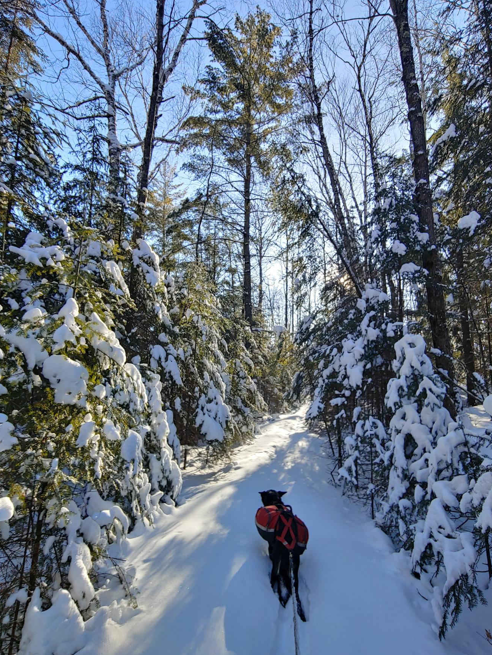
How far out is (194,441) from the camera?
20.2 ft

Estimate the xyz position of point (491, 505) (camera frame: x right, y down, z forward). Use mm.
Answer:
(1533, 1114, 2042)

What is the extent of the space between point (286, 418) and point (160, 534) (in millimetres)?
9432

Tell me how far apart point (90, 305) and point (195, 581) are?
2.46 m

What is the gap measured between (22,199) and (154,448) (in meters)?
3.02

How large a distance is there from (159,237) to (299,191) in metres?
7.08

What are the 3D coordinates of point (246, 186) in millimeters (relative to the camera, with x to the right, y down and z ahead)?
(7, -4932, 11553)

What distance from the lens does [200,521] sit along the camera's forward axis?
376cm

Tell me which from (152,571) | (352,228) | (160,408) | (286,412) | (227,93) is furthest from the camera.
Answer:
(286,412)

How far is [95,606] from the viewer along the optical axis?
7.56 feet

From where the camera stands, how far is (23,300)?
292 cm

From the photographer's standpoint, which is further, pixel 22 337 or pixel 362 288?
pixel 362 288

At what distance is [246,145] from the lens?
1115 centimetres

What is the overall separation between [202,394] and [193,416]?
422 millimetres

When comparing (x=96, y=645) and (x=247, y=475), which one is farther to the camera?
(x=247, y=475)

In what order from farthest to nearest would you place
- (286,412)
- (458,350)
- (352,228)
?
(286,412)
(458,350)
(352,228)

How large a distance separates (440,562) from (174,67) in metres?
8.09

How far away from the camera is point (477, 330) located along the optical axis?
6.19 meters

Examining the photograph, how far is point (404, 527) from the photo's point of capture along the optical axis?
10.6ft

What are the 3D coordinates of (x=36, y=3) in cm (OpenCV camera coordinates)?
(-379, -586, 602)

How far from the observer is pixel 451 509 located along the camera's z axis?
9.36 feet

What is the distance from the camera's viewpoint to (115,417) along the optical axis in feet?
9.12

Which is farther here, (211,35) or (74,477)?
(211,35)
